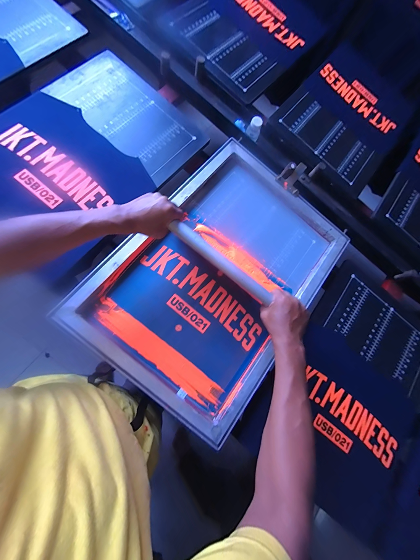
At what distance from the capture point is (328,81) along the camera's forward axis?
2.626 ft

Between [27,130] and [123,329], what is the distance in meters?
0.549

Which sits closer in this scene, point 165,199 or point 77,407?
point 77,407

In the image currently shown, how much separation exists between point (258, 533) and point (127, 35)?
113.7 centimetres

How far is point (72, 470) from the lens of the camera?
0.226 m

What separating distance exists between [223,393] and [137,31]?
1.089m

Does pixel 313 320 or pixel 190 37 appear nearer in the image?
pixel 313 320

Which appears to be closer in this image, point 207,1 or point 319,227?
point 319,227

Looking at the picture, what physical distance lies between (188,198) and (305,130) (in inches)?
19.49

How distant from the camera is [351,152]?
2.483 ft

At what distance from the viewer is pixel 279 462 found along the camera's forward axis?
0.994 feet

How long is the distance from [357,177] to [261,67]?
497 millimetres

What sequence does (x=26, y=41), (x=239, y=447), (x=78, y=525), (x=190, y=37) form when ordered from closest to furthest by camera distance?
1. (x=78, y=525)
2. (x=26, y=41)
3. (x=190, y=37)
4. (x=239, y=447)

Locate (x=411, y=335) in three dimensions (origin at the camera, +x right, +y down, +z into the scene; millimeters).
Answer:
(598, 165, 654)

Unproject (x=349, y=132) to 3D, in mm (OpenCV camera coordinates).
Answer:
(489, -519, 772)

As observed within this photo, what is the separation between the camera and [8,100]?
1.789 ft

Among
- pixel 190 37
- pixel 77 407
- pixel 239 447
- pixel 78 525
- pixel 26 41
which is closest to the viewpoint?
pixel 78 525

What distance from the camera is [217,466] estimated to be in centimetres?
87.2

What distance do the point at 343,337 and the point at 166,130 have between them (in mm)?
778

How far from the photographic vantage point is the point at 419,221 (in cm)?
75.5

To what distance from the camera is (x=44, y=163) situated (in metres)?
0.545

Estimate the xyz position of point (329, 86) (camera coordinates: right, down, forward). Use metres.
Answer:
(0.434, -0.704, 0.800)

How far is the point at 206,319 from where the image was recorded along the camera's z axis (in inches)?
21.80
